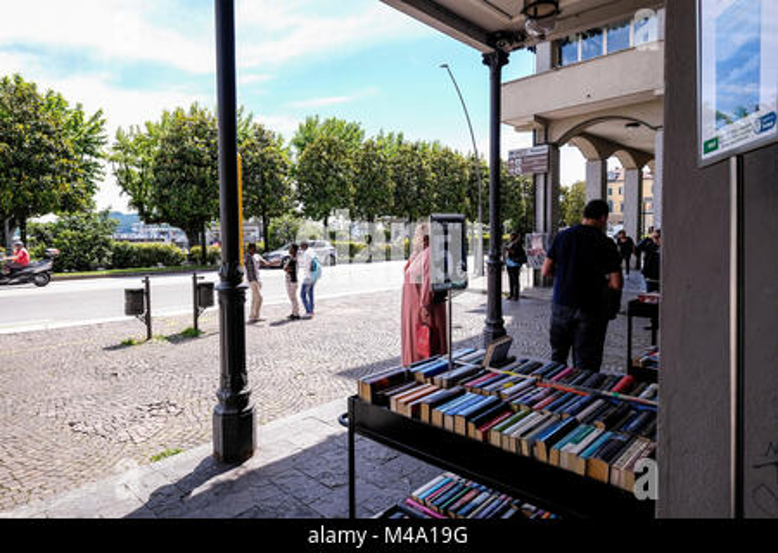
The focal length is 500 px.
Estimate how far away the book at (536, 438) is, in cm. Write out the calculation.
Opposite edges: (520, 453), (563, 419)
True size ≈ 20.4 cm
Apparent size = sqrt((563 - 520)^2 + (453 - 419)^2) = 55 px
Depth = focal length * true size / apparent size = 500 * 20.4 / 55 = 185.5 cm
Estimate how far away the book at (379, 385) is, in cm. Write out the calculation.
Opposite edges: (357, 395), (407, 370)
True size ≈ 27.5 cm
Apparent size = sqrt((407 - 357)^2 + (395 - 370)^2) = 56 px
Depth = focal length * true size / apparent size = 500 * 27.5 / 56 = 245.5 cm
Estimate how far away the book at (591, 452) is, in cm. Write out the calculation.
Opposite edges: (605, 432), (576, 473)
True size ≈ 17.2 cm
Apparent size = sqrt((605 - 576)^2 + (473 - 432)^2) = 50 px
Depth = focal length * true size / apparent size = 500 * 17.2 / 50 = 172.0 cm
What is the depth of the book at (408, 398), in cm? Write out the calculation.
Opposite edges: (390, 409), (436, 387)
True size ≈ 23.6 cm
Apparent size = sqrt((436 - 390)^2 + (409 - 387)^2) = 51 px
Depth = focal length * true size / apparent size = 500 * 23.6 / 51 = 231.4 cm
